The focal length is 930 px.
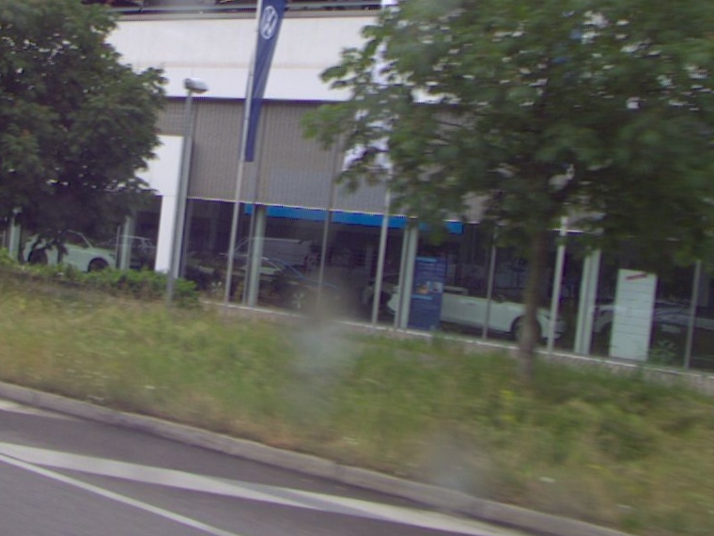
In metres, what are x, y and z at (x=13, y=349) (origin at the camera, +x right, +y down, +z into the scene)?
(-3.55, 0.83, 9.19)

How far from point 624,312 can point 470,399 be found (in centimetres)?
1718

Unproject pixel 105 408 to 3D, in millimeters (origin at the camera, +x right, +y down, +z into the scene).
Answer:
(-2303, 1258, 8291)

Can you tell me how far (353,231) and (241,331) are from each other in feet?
115

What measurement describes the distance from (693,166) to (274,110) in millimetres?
19825

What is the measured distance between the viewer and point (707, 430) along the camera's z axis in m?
9.51

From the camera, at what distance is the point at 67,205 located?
14950 millimetres

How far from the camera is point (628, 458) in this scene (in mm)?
9211

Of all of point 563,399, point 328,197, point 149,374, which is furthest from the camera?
point 328,197

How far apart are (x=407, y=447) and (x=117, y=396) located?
2660mm

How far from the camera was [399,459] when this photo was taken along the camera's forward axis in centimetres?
778

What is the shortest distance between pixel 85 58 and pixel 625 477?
11.5m

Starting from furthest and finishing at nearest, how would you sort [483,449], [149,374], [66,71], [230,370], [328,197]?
[328,197], [66,71], [230,370], [149,374], [483,449]

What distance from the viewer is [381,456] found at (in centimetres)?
782

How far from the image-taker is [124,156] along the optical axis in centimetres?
1505

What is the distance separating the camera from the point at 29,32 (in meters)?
14.2

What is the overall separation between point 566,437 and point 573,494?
63.0 inches

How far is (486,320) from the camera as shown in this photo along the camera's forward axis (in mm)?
27558

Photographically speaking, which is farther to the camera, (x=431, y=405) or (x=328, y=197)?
(x=328, y=197)

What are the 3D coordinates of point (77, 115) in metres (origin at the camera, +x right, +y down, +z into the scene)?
(-4.42, -2.35, 14.25)

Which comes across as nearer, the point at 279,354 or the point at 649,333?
the point at 279,354

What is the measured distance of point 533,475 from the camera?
759cm

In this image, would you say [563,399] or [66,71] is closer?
[563,399]
